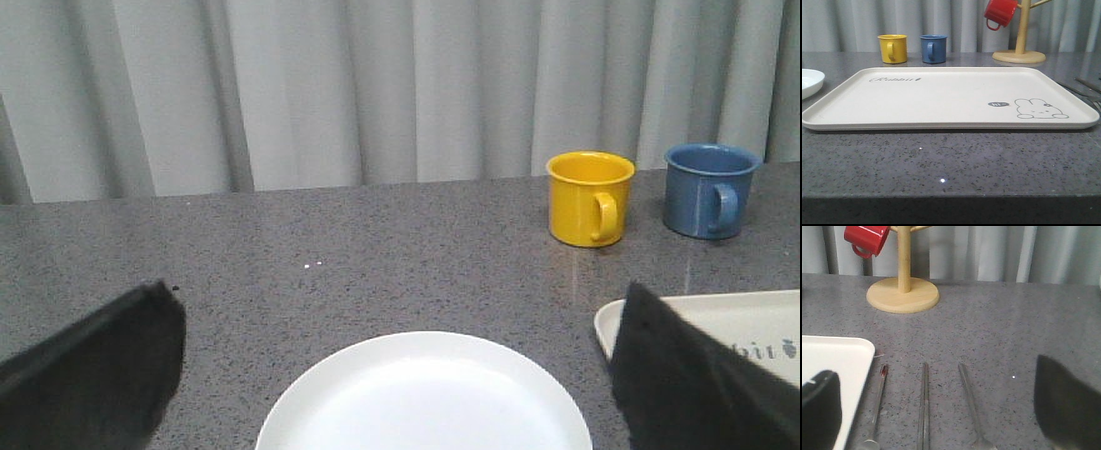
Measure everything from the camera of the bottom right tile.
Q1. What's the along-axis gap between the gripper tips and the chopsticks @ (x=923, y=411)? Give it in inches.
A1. 8.4

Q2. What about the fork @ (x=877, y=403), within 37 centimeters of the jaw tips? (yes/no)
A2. Yes.

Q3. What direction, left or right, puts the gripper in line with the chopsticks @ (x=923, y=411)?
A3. left

